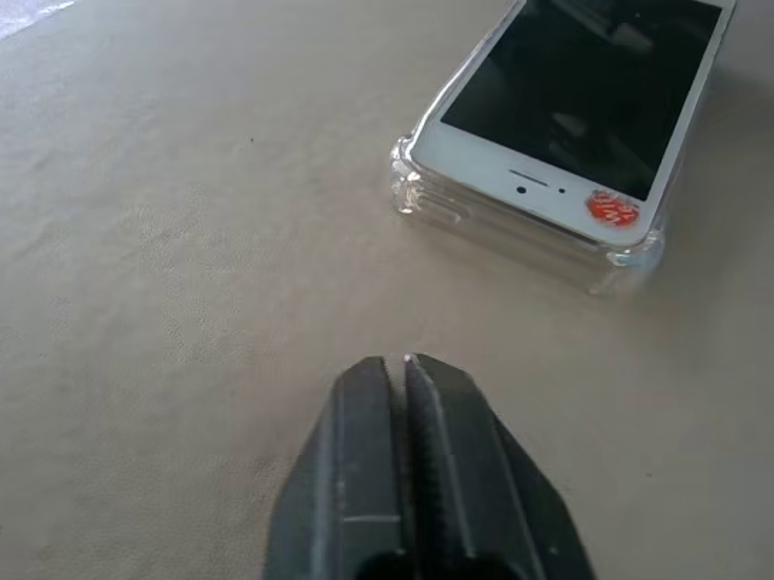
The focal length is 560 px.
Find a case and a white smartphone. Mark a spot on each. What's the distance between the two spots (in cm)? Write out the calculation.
Case: at (602, 269), depth ≈ 11.9 cm
White smartphone: at (564, 120), depth ≈ 13.2 cm
Offset in the image plane ≈ 3.7 cm
Depth offset = 13.2 − 11.9 = 1.3 cm
Total distance = √(offset in the image plane² + depth offset²) = √(3.7² + 1.3²) = 3.9 cm
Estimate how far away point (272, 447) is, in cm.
10.1
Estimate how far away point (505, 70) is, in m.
0.14
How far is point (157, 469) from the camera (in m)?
0.10
